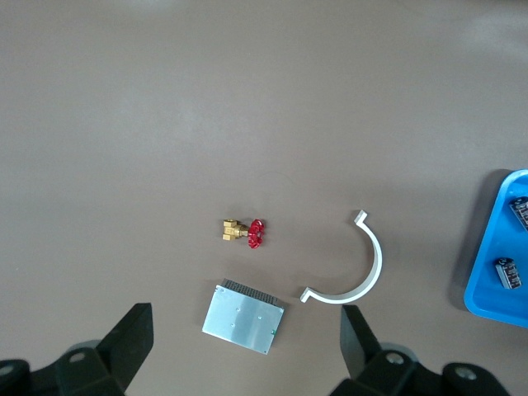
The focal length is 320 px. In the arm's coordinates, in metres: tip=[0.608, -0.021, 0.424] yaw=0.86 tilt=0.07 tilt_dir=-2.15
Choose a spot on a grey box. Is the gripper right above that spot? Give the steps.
Grey box: at (244, 315)
Spot straight below the gripper: (278, 212)
Gap right in the picture ~ -0.063 m
Gap up in the picture ~ -0.184 m
Picture right, in the arm's axes = (cos(yaw), sin(yaw)) = (cos(0.86), sin(0.86)) = (0.652, 0.758)
Picture up, in the arm's axes = (-sin(yaw), cos(yaw)) = (-0.758, 0.652)
Move = gap right * picture right + gap up * picture up = -0.063 * (0.652, 0.758) + (-0.184) * (-0.758, 0.652) = (0.098, -0.168) m
New position = tip + move = (0.608, -0.021) + (0.098, -0.168) = (0.706, -0.189) m
Length of the move = sqrt(0.098**2 + (-0.168)**2) = 0.194 m
Lined up (within 0.02 m)? 0.194 >= 0.02, so no
